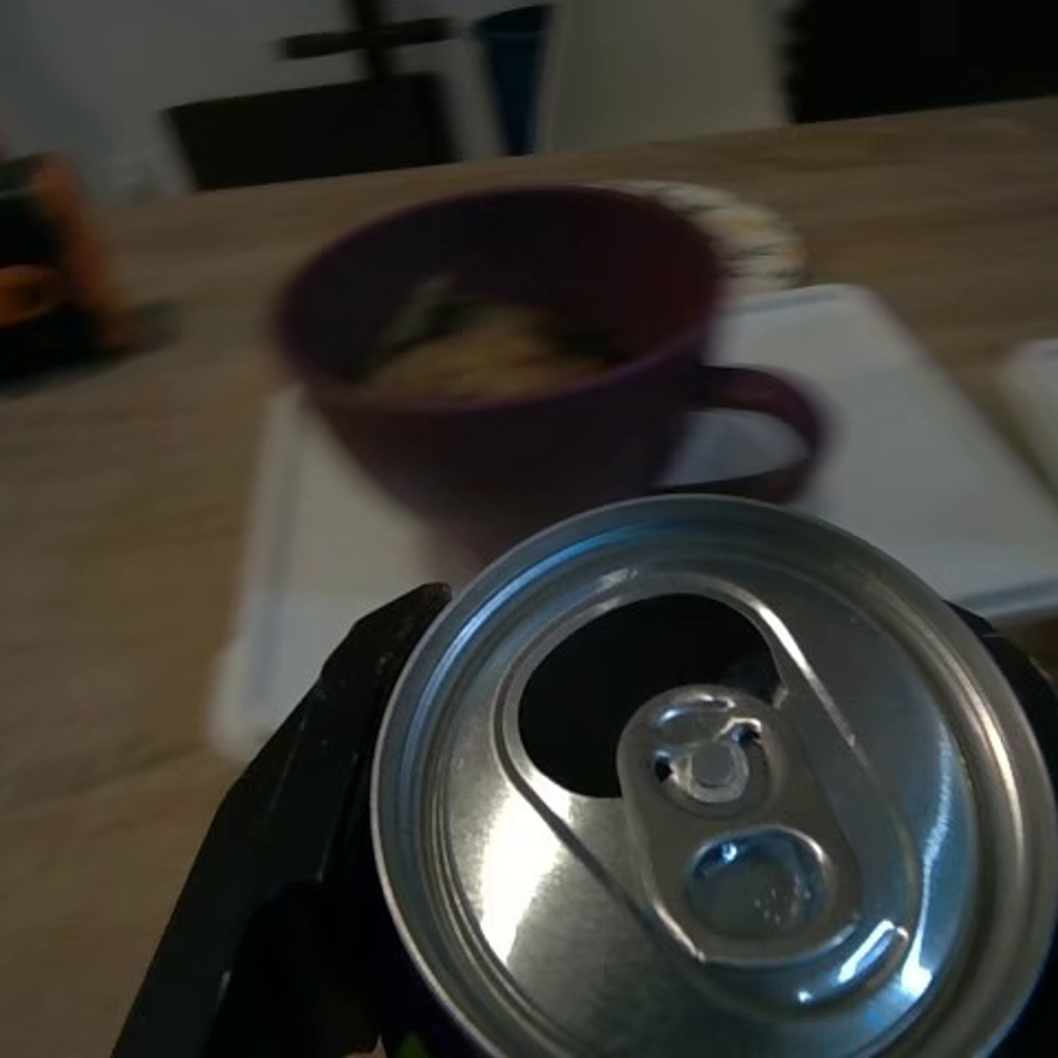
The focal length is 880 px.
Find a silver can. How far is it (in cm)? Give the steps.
Pixel: (715, 799)
Edge pixels: (375, 776), (1045, 776)
Apparent span = 1045 - 375 = 670 px
Physical span: about 5.0 cm
Distance = focal length * physical span / apparent span = 880 * 5.0 / 670 = 6.6 cm
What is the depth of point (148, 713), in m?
0.250
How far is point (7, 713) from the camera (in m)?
0.254
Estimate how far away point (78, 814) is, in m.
0.226
